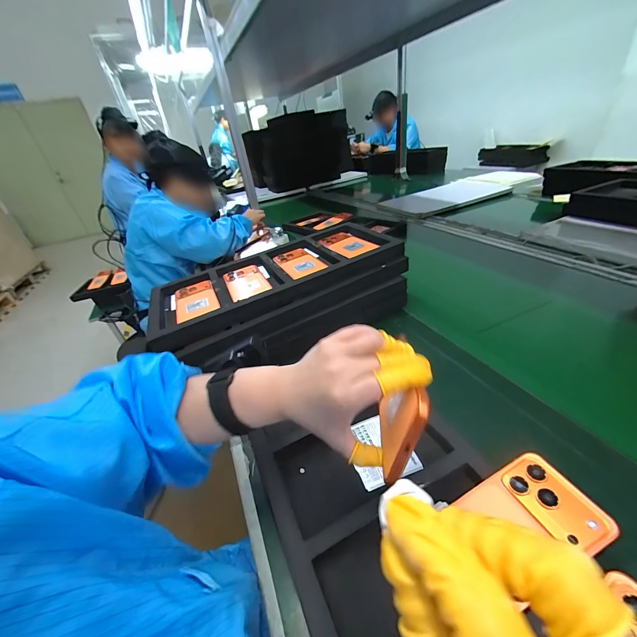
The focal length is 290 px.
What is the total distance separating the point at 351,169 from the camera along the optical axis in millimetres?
2212

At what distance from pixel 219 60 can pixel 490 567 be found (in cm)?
170.4

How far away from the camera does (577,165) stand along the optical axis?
1140mm

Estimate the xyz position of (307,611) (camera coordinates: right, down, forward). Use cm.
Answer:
(-1.0, 24.9, 24.3)

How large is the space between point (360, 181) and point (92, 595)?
2.26 meters

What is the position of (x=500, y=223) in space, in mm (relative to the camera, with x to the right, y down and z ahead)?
(773, -404, 1213)

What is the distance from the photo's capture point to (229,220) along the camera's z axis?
2.994ft

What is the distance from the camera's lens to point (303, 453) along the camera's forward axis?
0.35 m

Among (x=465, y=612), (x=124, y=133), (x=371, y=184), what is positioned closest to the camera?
(x=465, y=612)

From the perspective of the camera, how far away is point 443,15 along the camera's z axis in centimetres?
109.2

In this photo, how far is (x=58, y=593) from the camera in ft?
0.45

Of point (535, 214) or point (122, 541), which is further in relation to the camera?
point (535, 214)

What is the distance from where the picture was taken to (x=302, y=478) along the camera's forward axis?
345mm

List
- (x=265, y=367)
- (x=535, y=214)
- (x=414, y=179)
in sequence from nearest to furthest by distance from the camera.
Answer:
(x=265, y=367)
(x=535, y=214)
(x=414, y=179)

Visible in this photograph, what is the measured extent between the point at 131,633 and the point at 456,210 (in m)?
1.35

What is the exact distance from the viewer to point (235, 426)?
279 millimetres

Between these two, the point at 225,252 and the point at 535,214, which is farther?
the point at 535,214

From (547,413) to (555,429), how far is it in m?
0.02

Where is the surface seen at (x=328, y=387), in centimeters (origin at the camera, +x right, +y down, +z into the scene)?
(0.8, 5.4, 22.3)

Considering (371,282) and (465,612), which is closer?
(465,612)

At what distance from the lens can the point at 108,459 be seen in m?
0.21

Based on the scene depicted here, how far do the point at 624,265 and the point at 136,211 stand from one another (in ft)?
4.16

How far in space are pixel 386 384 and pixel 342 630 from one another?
0.20 meters
